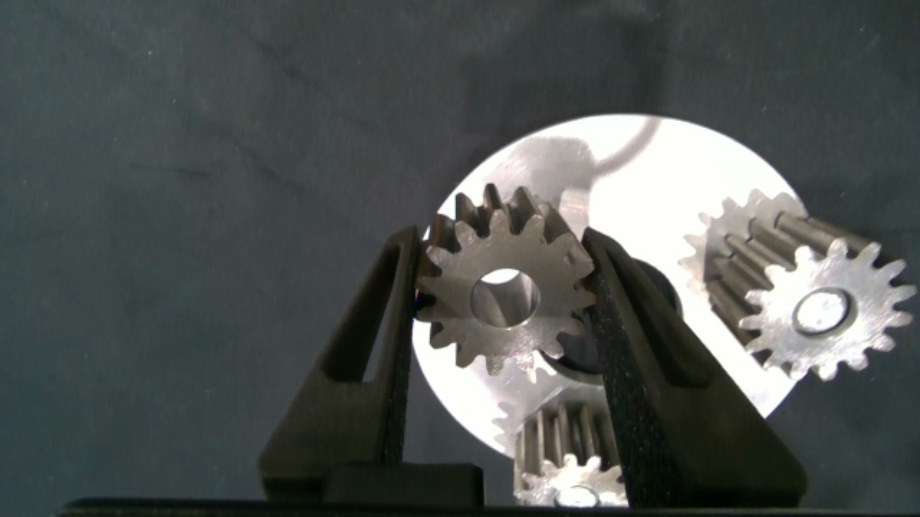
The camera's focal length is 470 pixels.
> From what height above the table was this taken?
0.153 meters
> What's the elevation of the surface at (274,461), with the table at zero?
0.104 meters
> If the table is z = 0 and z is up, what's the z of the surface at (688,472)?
0.099 meters
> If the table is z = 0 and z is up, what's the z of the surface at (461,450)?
0.000 meters
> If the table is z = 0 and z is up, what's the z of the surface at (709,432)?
0.093 meters
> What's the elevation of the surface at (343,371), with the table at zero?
0.087 meters
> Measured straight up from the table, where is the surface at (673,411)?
0.090 meters
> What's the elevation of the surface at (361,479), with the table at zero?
0.107 meters
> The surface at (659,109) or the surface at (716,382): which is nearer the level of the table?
the surface at (659,109)
